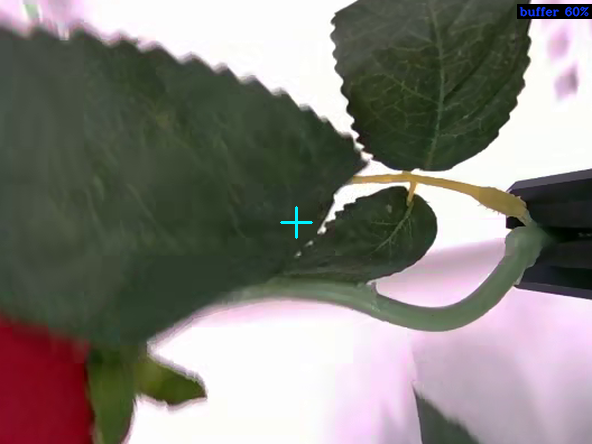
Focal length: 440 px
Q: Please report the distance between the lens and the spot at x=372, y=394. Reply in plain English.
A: The z-distance from the camera to the spot at x=372, y=394 is 28.9 cm.
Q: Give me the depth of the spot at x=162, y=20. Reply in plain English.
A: The z-distance from the camera to the spot at x=162, y=20 is 30.7 cm.
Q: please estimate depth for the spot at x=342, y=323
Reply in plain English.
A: The distance between the lens and the spot at x=342, y=323 is 29.4 cm.
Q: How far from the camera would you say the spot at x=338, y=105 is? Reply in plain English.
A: The depth of the spot at x=338, y=105 is 30.1 cm.
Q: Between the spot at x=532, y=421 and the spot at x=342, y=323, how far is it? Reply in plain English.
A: The Euclidean distance from the spot at x=342, y=323 to the spot at x=532, y=421 measures 14.5 cm.
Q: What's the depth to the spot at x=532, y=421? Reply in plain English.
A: The spot at x=532, y=421 is at a depth of 28.8 cm.
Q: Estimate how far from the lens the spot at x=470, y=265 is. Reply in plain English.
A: Measured from the camera, the spot at x=470, y=265 is 29.9 cm away.
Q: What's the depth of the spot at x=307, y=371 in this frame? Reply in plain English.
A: The range from the camera to the spot at x=307, y=371 is 29.1 cm.
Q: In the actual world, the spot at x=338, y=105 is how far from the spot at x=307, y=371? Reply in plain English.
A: Taking depth into account, the spot at x=338, y=105 and the spot at x=307, y=371 are 18.0 cm apart.
